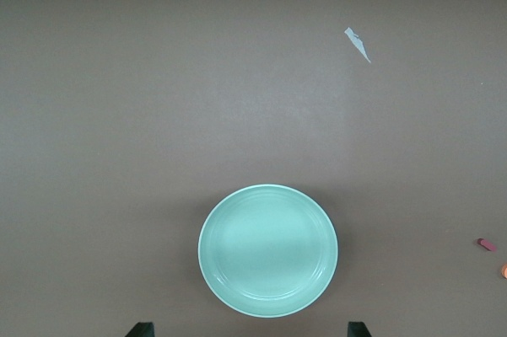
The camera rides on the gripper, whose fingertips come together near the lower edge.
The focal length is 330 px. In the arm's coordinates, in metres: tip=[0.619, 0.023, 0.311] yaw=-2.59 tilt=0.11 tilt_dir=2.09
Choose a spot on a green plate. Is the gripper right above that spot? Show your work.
Green plate: at (268, 240)
Where the gripper would land: (266, 205)
Offset right in the image ≈ 0.002 m
Offset up in the image ≈ -0.053 m
Image right, in the arm's axes = (cos(yaw), sin(yaw)) = (cos(-2.59), sin(-2.59)) = (-0.852, -0.524)
Image up, in the arm's axes = (-sin(yaw), cos(yaw)) = (0.524, -0.852)
Move = offset right * image right + offset up * image up = 0.002 * (-0.852, -0.524) + (-0.053) * (0.524, -0.852) = (-0.029, 0.044) m
Target = tip + move = (0.619, 0.023) + (-0.029, 0.044) = (0.590, 0.067) m
Distance to move = sqrt((-0.029)^2 + 0.044^2) = 0.053 m
Lined up (within 0.02 m)? 0.053 >= 0.02, so no
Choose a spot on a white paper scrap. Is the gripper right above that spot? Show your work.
White paper scrap: at (353, 37)
Where the gripper would land: (266, 205)
Offset right in the image ≈ 0.123 m
Offset up in the image ≈ 0.226 m
Image right, in the arm's axes = (cos(yaw), sin(yaw)) = (cos(-2.59), sin(-2.59)) = (-0.852, -0.524)
Image up, in the arm's axes = (-sin(yaw), cos(yaw)) = (0.524, -0.852)
Move = offset right * image right + offset up * image up = 0.123 * (-0.852, -0.524) + 0.226 * (0.524, -0.852) = (0.014, -0.257) m
Target = tip + move = (0.619, 0.023) + (0.014, -0.257) = (0.633, -0.234) m
Distance to move = sqrt(0.014^2 + (-0.257)^2) = 0.257 m
Lined up (within 0.02 m)? 0.257 >= 0.02, so no
